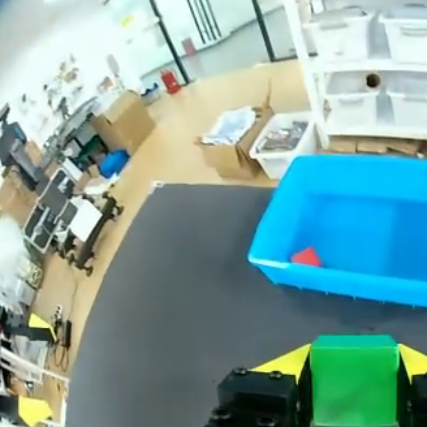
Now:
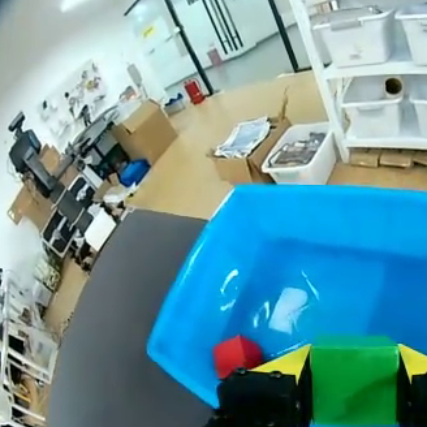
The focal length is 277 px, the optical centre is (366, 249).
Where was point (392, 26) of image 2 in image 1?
[374, 27]
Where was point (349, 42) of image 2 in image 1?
[335, 40]
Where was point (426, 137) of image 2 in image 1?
[400, 126]
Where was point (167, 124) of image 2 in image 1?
[145, 114]
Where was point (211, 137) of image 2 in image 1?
[189, 126]
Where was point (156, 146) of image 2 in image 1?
[136, 136]
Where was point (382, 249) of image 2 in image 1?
[393, 198]
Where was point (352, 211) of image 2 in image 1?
[378, 173]
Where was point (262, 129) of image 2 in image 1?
[248, 118]
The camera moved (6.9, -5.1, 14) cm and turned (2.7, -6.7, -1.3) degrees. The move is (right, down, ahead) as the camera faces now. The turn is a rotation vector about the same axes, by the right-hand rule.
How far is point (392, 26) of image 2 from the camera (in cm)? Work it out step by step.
Match in image 1: (374, 27)
Lens distortion: too large to triangulate
Depth by eye ≈ 84.9 cm
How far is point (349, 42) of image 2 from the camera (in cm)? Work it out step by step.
Match in image 1: (335, 40)
Lens distortion: too large to triangulate
Depth by eye ≈ 87.3 cm
